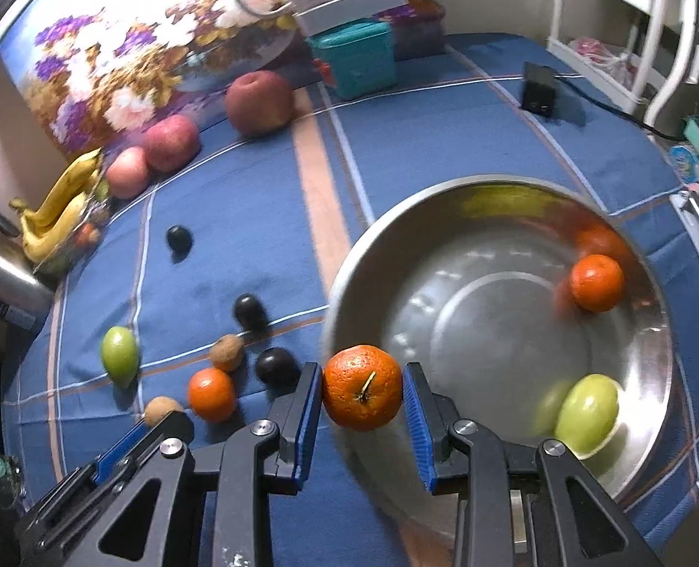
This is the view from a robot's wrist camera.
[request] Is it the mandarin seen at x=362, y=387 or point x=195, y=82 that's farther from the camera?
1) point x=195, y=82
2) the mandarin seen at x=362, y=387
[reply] 1) point x=195, y=82
